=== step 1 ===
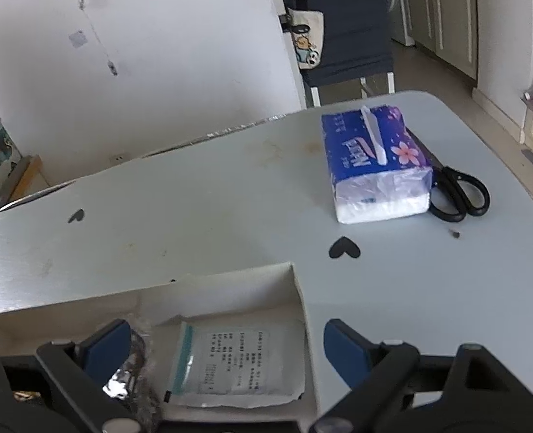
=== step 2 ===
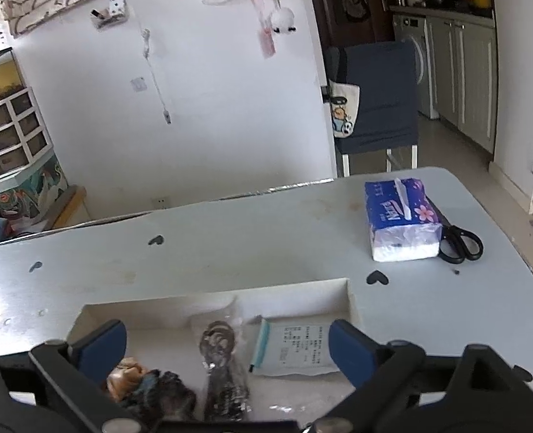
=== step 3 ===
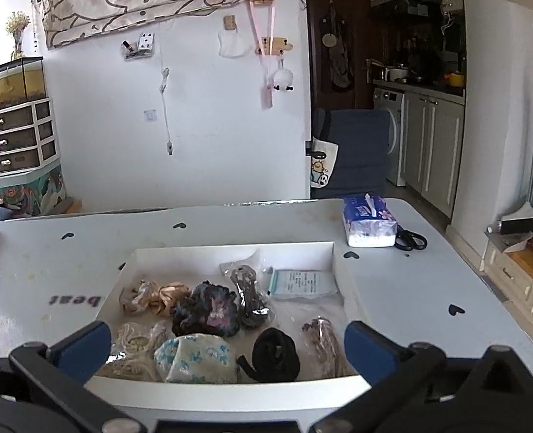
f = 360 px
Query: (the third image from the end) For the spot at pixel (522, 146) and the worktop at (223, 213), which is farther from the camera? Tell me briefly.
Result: The spot at pixel (522, 146) is deeper.
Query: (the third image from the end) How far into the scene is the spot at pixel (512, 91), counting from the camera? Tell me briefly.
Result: The depth is 137.0 cm.
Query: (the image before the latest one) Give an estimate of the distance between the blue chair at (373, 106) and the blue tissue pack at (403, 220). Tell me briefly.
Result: The distance is about 111.8 cm.
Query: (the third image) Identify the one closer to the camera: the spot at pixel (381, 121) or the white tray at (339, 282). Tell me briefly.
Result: I'd say the white tray at (339, 282).
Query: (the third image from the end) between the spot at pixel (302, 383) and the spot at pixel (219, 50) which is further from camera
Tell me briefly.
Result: Probably the spot at pixel (219, 50).
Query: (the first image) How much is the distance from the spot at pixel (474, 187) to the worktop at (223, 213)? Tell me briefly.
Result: It comes to 26.4 cm.
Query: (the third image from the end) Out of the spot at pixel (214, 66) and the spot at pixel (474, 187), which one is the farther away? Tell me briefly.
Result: The spot at pixel (214, 66) is deeper.
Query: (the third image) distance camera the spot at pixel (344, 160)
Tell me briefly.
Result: It's roughly 168.9 cm from the lens.
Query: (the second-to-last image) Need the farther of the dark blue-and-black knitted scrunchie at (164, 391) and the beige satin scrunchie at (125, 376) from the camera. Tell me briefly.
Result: I'd go with the beige satin scrunchie.
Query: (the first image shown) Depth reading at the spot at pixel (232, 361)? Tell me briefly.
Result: The spot at pixel (232, 361) sits about 25.8 cm away.
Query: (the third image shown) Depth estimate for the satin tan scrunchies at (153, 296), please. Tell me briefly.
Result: It's roughly 47.9 cm from the lens.
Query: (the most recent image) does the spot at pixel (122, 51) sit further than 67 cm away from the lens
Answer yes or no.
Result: Yes
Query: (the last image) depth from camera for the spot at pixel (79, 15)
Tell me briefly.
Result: Looks like 122.7 cm.
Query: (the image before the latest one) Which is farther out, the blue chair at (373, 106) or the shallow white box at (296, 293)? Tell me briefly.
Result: I'd go with the blue chair.
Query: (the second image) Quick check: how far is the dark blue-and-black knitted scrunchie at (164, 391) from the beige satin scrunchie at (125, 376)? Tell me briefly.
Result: Around 7.0 cm, point to point.
